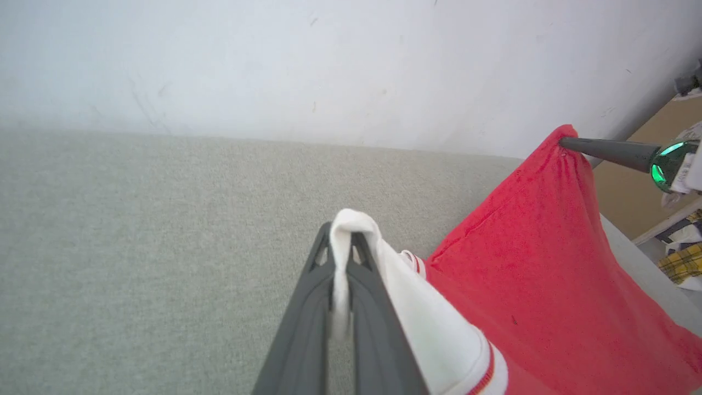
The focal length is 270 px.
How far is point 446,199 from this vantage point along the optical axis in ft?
1.151

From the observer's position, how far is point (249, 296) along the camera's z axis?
0.190 meters

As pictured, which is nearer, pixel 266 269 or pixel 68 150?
pixel 266 269

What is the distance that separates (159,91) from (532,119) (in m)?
0.817

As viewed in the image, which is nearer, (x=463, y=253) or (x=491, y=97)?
(x=463, y=253)

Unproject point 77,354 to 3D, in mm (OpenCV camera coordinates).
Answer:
(-151, 92, 142)

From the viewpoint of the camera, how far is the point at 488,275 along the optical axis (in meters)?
0.258

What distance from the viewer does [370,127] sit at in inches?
21.97

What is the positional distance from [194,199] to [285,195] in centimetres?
8.2

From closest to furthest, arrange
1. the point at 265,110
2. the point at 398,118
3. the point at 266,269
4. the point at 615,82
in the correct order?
1. the point at 266,269
2. the point at 265,110
3. the point at 398,118
4. the point at 615,82

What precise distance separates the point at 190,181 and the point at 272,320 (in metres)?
0.160

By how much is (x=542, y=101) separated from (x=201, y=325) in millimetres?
809

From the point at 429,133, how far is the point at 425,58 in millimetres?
182

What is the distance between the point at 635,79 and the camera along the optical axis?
69.5 cm

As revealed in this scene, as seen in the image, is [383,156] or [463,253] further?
[383,156]

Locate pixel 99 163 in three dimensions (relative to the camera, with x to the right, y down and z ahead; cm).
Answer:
(-23.9, -2.5, 25.2)

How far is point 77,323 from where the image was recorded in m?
0.152

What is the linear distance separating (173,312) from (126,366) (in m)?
0.034

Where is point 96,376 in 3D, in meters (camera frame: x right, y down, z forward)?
(-0.136, 0.101, 0.138)

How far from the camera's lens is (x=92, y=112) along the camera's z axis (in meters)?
0.388

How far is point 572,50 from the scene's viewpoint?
0.564 meters

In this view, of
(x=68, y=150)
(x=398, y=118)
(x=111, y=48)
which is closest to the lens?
(x=68, y=150)

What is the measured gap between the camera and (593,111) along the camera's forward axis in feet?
2.441
